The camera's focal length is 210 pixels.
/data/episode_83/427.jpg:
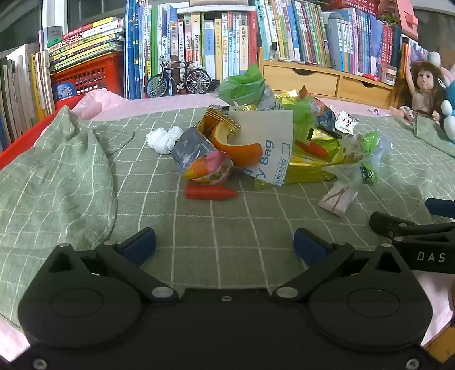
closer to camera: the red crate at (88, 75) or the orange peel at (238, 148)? Looks like the orange peel.
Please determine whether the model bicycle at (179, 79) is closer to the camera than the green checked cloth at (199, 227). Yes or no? No.
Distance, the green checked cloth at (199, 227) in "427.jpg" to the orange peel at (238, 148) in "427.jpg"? Estimated: 7.1 centimeters.
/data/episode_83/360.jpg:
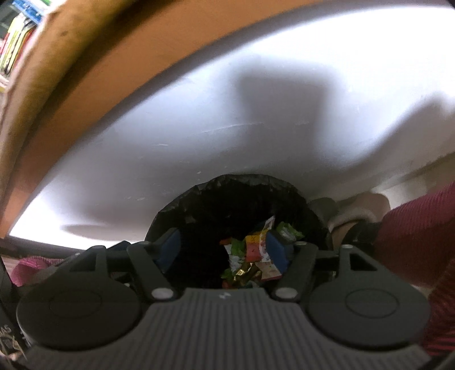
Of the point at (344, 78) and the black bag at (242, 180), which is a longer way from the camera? That's the black bag at (242, 180).
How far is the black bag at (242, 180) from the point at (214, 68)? That's roughly 16.2 centimeters.
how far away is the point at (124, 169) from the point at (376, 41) Around 27.9 centimeters.
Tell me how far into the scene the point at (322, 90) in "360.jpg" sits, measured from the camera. About 15.9 centimeters from the camera.
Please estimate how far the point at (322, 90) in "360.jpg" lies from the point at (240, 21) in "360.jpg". Looks like 11.0 centimeters.
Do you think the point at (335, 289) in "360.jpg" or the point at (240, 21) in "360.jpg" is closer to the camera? That's the point at (335, 289) in "360.jpg".
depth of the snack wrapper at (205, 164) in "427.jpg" 17.0 centimeters, roughly.
